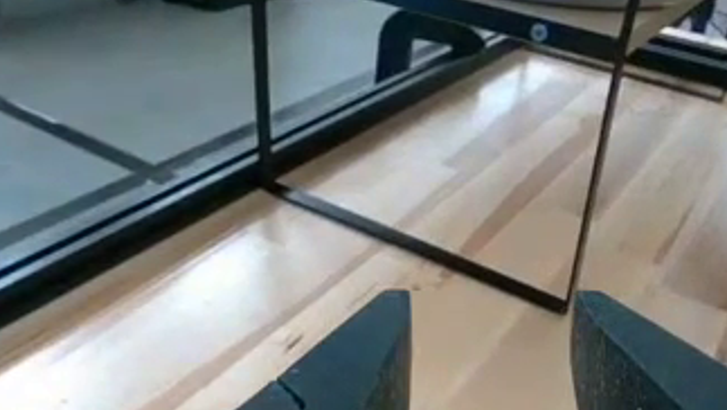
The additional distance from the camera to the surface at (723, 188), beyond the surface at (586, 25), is 0.6 ft.
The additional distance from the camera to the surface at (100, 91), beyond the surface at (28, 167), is 1.8 ft.
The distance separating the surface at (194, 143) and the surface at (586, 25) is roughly 7.5 ft.
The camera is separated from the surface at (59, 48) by 10.5 ft.
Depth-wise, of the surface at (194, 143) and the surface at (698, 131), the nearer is the surface at (698, 131).
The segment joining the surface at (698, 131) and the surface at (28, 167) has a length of 7.0 ft.
